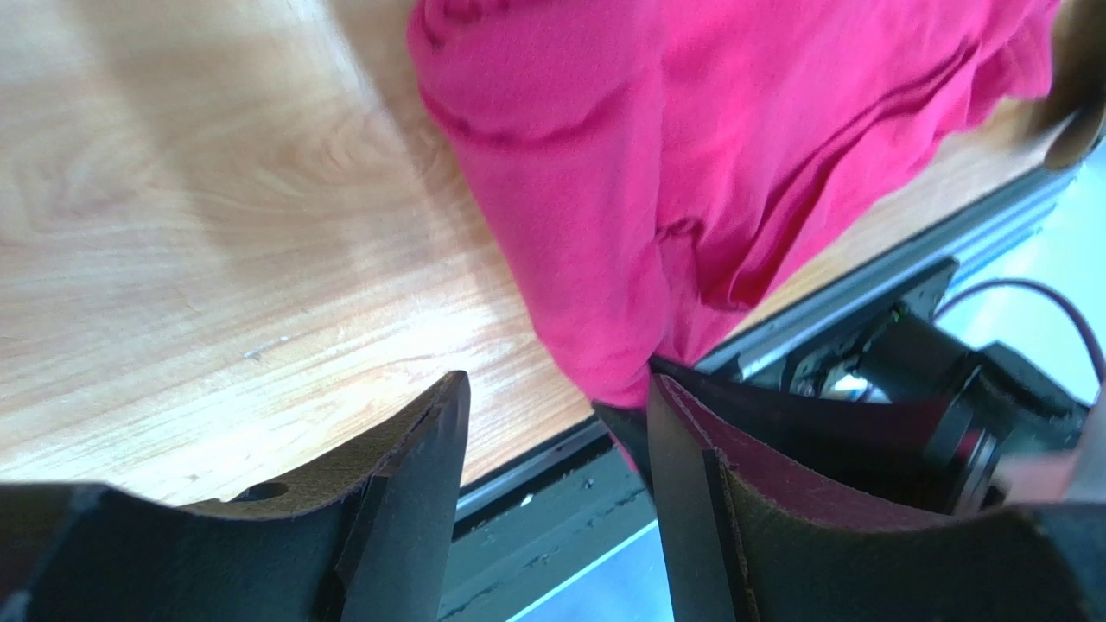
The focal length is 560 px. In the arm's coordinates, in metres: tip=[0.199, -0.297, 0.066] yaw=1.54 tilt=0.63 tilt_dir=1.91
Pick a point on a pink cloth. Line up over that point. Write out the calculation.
Pink cloth: pixel (681, 132)
Spot straight below the gripper: (457, 278)
Gap right in the image ≈ 0.084 m
Gap up in the image ≈ 0.039 m
Image right, in the arm's axes = (cos(yaw), sin(yaw)) = (cos(1.54), sin(1.54)) = (0.031, 1.000)
Image up, in the arm's axes = (-sin(yaw), cos(yaw)) = (-1.000, 0.031)
Move = gap right * image right + gap up * image up = 0.084 * (0.031, 1.000) + 0.039 * (-1.000, 0.031) = (-0.036, 0.085) m
Target = tip + move = (0.199, -0.297) + (-0.036, 0.085) = (0.163, -0.212) m
Distance to move = sqrt((-0.036)^2 + 0.085^2) = 0.092 m
Lined up before the move (within 0.02 m)? 0.092 >= 0.02, so no
